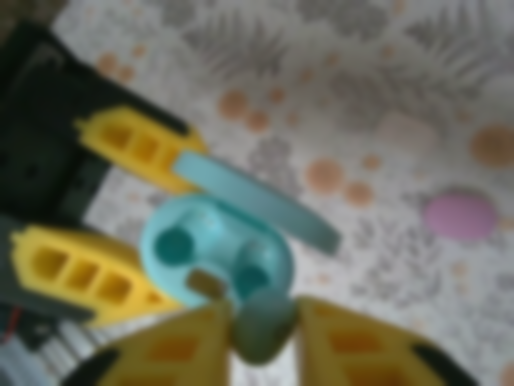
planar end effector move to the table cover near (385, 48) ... right by 14.8 centimeters, up by 7.0 centimeters
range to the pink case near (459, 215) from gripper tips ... 27.0 centimeters
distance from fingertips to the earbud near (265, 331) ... 1.4 centimeters
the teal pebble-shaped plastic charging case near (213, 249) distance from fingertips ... 3.2 centimeters
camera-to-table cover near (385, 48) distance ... 36.1 centimeters
